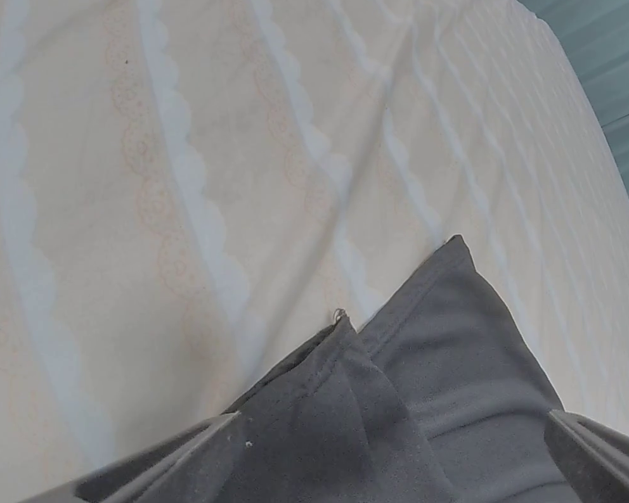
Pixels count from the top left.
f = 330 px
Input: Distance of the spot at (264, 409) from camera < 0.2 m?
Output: Yep
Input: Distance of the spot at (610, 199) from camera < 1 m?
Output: Yep
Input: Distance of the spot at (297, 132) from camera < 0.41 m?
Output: Yep
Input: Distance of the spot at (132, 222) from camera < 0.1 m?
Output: Nope
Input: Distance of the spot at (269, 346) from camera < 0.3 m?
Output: Yep
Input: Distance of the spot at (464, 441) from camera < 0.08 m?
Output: Nope
